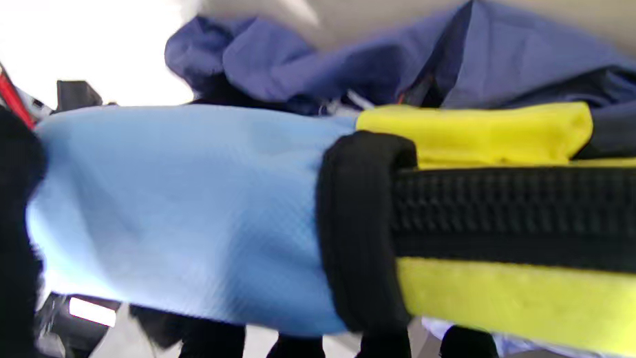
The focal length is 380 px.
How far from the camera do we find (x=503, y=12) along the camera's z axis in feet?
0.455

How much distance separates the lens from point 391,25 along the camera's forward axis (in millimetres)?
179

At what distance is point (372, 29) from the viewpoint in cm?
18.5

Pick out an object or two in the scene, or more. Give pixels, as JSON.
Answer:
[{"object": "zipper", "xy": [562, 212]}]

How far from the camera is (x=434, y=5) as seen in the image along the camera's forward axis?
6.26 inches

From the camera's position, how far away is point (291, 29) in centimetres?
21.2
